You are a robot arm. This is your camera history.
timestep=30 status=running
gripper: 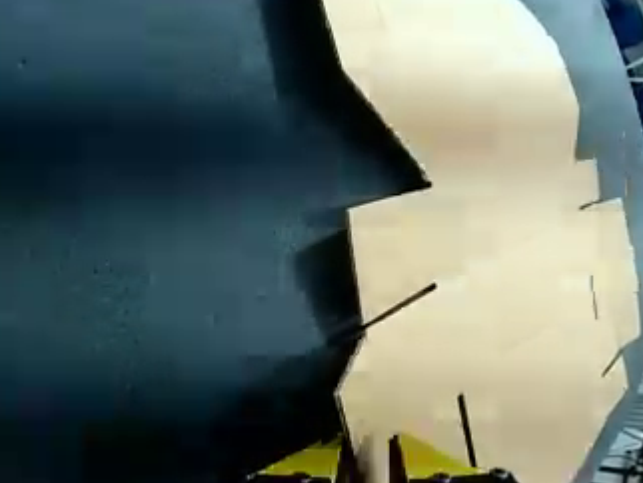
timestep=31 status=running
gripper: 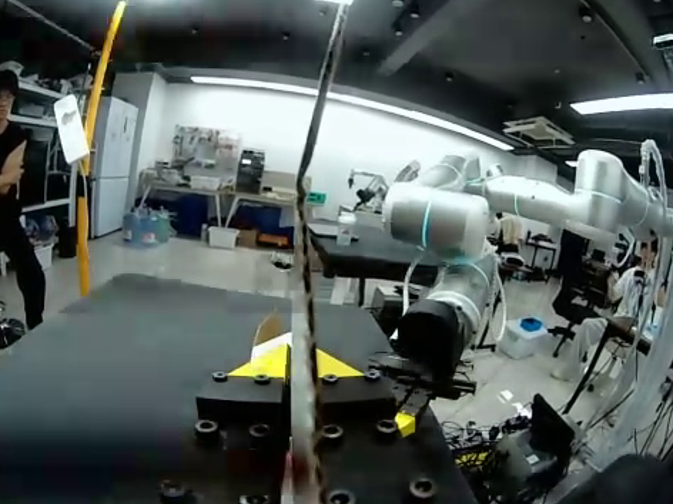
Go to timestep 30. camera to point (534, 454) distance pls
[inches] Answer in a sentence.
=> That's 7.6 inches.
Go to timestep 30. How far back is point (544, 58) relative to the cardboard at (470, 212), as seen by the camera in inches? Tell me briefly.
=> 3.4 inches more distance.
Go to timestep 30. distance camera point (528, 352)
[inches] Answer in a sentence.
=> It's 7.6 inches away.
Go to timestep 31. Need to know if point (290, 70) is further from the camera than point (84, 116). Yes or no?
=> Yes
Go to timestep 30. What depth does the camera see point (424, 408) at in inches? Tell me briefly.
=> Close to 5.6 inches.
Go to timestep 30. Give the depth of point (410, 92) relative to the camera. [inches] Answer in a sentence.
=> The camera is 6.2 inches from point (410, 92).
